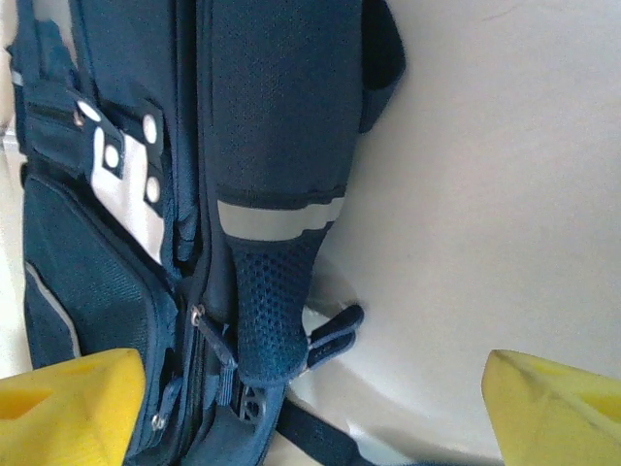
For the fingertips to be even with the backpack near (186,138), the arm must advance 10 cm.
To reach the backpack near (186,138), the hand has to go left.
In tool coordinates, the vertical delta from the gripper's pointing axis to the backpack near (186,138) is 4 cm up.
